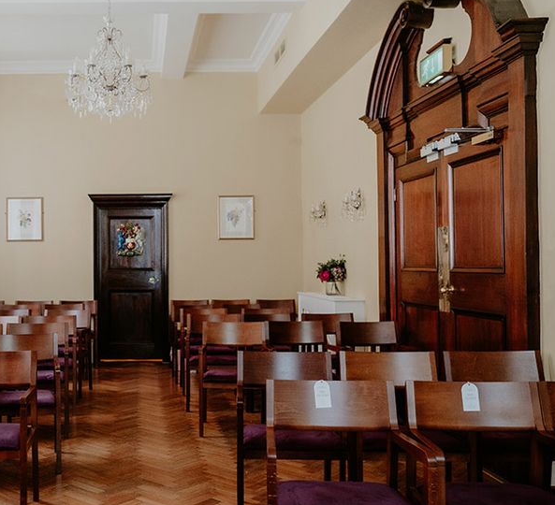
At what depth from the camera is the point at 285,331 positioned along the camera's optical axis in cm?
522

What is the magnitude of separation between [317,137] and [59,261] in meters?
4.14

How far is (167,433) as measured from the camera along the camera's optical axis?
17.6 ft

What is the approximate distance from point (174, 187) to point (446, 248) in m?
5.70

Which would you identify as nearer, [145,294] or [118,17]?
[118,17]

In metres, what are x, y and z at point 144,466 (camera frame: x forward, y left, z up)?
(4.51, 0.89, -1.44)

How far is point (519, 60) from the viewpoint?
13.3ft

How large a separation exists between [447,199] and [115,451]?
3.07 metres

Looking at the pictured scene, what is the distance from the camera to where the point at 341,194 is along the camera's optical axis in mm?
8050

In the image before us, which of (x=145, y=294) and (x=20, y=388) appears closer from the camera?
(x=20, y=388)

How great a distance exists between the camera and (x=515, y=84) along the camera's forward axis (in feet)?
13.4

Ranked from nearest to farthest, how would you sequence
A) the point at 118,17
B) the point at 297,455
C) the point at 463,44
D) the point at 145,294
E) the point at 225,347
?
the point at 297,455, the point at 463,44, the point at 225,347, the point at 118,17, the point at 145,294

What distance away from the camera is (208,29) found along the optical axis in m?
8.47

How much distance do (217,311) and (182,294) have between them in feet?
10.6

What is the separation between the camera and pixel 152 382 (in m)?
7.89

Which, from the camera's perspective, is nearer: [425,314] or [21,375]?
[21,375]

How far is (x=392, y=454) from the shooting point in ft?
9.72

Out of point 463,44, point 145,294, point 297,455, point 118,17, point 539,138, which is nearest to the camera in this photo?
point 297,455

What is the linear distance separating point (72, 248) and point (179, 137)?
225cm

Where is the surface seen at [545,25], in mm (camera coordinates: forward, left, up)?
(3895, -1530, 1297)

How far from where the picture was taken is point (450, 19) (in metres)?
5.02

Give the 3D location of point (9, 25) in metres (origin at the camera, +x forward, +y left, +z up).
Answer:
(8.19, 3.26, 2.76)

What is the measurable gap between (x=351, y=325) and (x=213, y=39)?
5241mm
